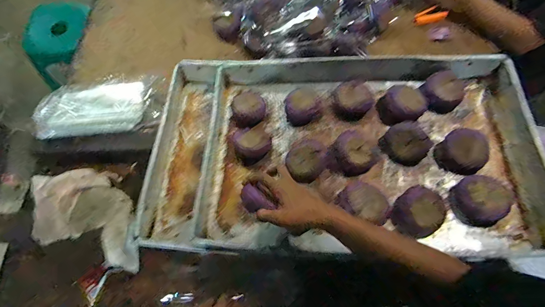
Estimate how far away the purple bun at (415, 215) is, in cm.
54.8
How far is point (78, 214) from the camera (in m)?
0.546
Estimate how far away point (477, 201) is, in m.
0.526
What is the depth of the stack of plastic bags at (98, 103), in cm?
69.2
